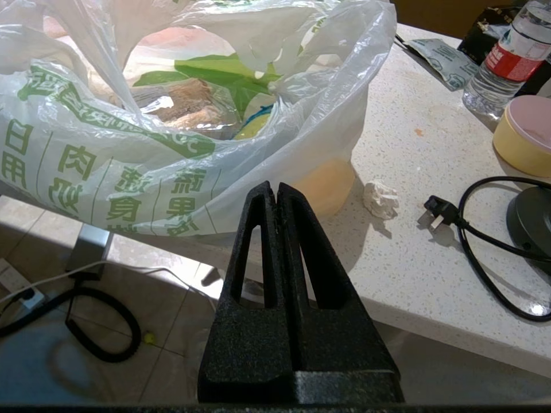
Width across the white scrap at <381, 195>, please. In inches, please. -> approximately 1.5 inches
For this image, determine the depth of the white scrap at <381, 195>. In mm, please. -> approximately 422 millimeters
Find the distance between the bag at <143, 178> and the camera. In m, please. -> approximately 0.315 meters
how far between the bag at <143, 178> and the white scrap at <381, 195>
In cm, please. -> approximately 26.5 centimeters
